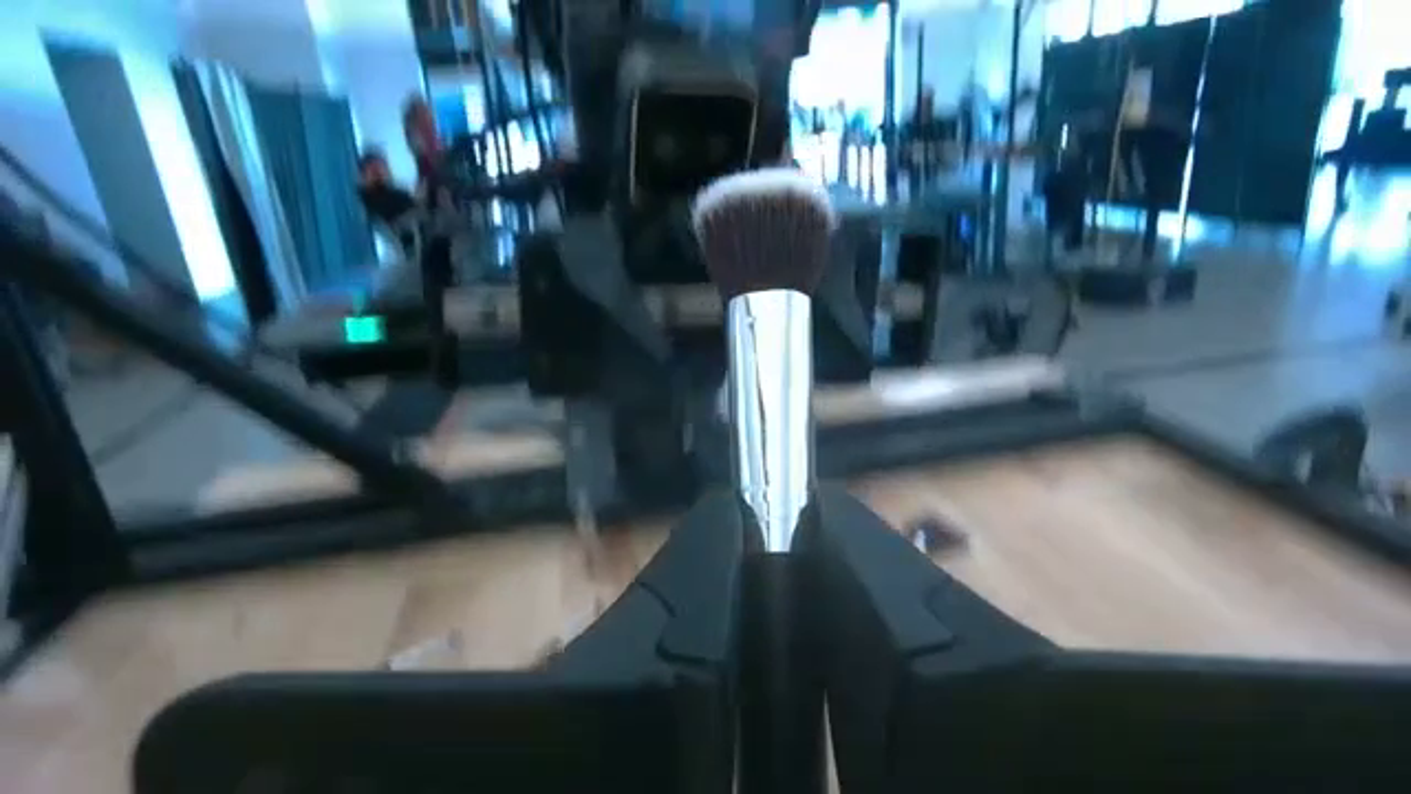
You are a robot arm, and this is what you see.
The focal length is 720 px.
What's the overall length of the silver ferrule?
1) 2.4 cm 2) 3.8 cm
2) 3.8 cm

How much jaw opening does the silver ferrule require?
1.2 cm

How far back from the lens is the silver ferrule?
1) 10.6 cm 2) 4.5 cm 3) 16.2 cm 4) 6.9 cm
1) 10.6 cm

